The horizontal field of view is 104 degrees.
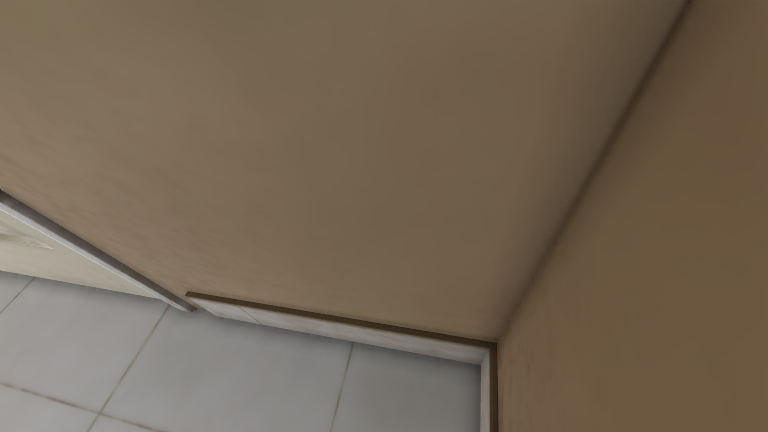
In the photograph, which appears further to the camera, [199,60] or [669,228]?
[199,60]

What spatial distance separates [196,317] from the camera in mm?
738

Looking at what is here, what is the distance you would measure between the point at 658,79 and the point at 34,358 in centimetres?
121.0

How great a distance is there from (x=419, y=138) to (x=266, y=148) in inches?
4.90

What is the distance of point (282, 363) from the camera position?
0.644 meters

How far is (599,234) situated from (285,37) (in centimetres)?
21.6

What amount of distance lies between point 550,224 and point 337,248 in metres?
0.221

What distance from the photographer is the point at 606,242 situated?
0.564 ft

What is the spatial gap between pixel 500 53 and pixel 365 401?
0.621 meters

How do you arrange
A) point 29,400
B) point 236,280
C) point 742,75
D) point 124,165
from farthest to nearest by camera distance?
point 29,400 > point 236,280 > point 124,165 > point 742,75

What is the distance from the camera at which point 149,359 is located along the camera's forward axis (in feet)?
2.259

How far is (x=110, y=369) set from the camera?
68.6 cm

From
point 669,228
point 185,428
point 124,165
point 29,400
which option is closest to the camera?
point 669,228

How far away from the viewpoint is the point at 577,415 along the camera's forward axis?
0.190 meters

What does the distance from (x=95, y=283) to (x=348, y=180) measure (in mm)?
923

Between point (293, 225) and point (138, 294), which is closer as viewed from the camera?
point (293, 225)

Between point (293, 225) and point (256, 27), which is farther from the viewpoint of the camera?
point (293, 225)

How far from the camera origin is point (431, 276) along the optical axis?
36.0cm

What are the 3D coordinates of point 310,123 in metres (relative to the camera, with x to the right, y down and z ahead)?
(-0.052, -0.065, 0.212)

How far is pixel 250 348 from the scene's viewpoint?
67.3cm

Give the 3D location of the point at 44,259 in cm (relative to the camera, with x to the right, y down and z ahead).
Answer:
(-78.3, 10.0, 69.2)

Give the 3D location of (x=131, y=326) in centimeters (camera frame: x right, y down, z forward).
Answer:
(-62.8, 27.5, 74.7)

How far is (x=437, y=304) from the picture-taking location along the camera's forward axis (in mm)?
424
